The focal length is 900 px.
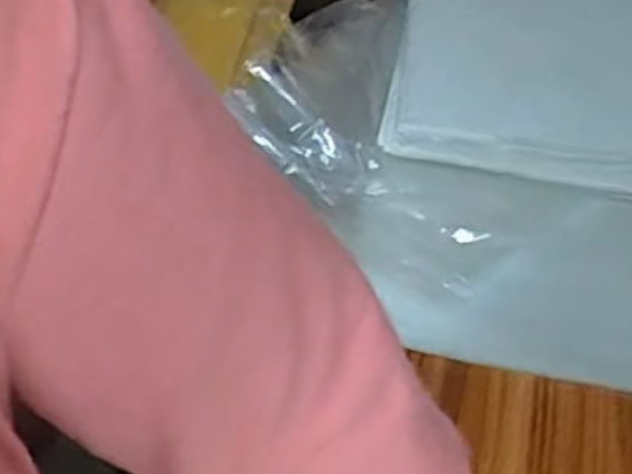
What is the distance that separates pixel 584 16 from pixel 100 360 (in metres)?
0.622

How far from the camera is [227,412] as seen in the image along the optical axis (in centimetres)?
23.8

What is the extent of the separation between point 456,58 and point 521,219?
0.502ft

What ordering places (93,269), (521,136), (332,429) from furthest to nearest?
(521,136)
(332,429)
(93,269)

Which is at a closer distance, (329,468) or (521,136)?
(329,468)

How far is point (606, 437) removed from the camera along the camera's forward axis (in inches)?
21.45

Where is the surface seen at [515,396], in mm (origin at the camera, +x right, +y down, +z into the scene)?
(121, 97, 547)

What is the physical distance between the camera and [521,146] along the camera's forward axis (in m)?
0.638

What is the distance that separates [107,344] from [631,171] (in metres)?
0.513

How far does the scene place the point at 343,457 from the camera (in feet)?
0.868

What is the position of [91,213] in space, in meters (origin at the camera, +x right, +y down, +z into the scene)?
(-0.048, -0.005, 0.191)

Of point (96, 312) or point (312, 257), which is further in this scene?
point (312, 257)

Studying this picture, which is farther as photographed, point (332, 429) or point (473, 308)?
point (473, 308)

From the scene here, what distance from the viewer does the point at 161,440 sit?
0.239 metres

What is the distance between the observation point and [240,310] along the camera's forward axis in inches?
8.84

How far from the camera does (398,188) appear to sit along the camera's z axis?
24.20 inches

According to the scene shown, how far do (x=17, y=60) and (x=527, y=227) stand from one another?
48.3 cm

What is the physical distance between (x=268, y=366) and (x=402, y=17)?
0.510 meters

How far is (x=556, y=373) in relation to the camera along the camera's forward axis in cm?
54.5

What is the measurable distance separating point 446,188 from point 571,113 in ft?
0.402

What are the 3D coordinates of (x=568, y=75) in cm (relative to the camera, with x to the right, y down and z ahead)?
(19.4, -12.4, 69.0)

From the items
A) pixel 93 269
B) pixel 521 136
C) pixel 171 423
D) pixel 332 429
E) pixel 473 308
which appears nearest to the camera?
pixel 93 269

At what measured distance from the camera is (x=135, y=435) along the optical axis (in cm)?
23.7
